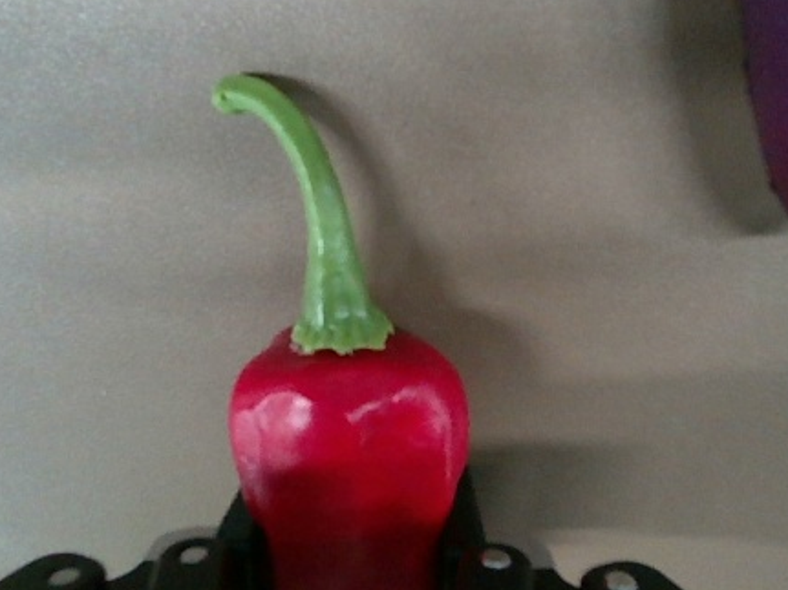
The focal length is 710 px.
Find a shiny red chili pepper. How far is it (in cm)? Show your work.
Position in the image: (348, 417)
Opposite edges: (235, 387), (457, 377)
Apparent span = √((457 - 235)² + (387 - 377)²) = 222 px
Physical span ≈ 3.8 cm
Distance = focal length · physical span / apparent span = 710 · 3.8 / 222 = 12.2 cm
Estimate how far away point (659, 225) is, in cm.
12.1
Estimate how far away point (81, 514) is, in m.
0.180
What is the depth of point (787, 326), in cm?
12.5
